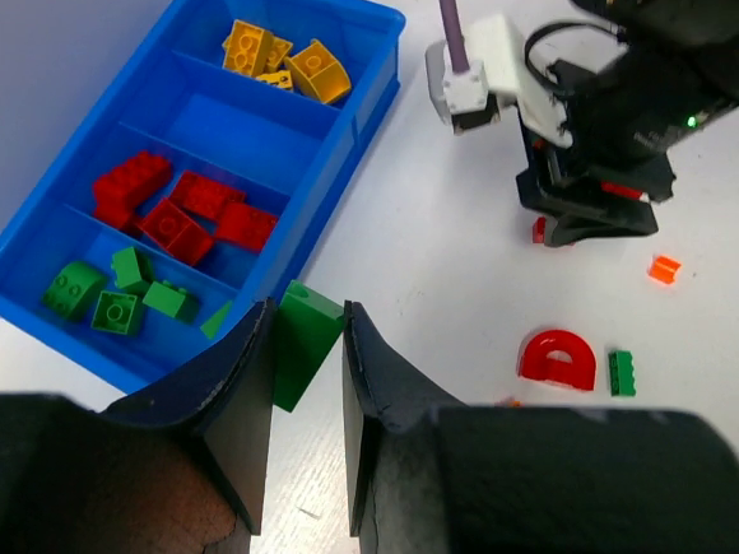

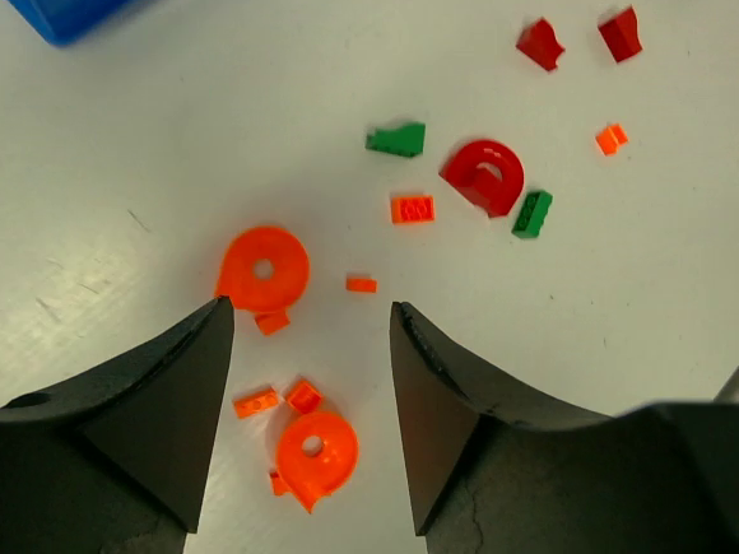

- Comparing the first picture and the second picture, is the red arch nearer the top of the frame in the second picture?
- Yes.
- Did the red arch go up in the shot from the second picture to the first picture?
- No.
